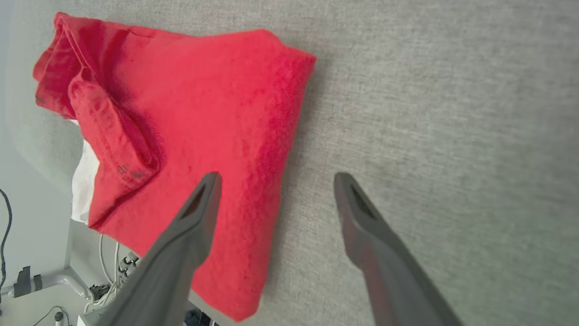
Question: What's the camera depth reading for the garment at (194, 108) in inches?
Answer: 6.1

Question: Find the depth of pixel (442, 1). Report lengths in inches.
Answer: 4.5

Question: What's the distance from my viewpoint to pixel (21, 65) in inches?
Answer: 15.1

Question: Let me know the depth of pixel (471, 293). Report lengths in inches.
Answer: 4.5

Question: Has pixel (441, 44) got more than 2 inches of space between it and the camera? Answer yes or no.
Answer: Yes.

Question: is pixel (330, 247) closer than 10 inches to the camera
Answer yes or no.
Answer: Yes.

